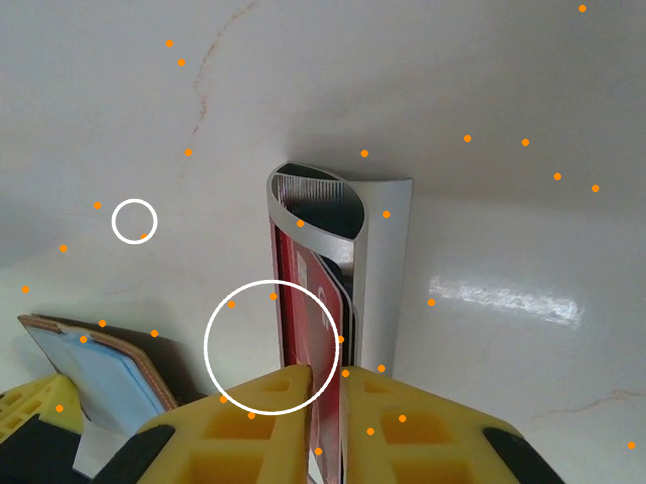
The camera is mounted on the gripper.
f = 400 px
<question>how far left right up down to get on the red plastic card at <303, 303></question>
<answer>0.3 inches left, then 0.2 inches up</answer>
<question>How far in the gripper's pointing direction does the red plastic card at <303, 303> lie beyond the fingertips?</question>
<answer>0.9 inches</answer>
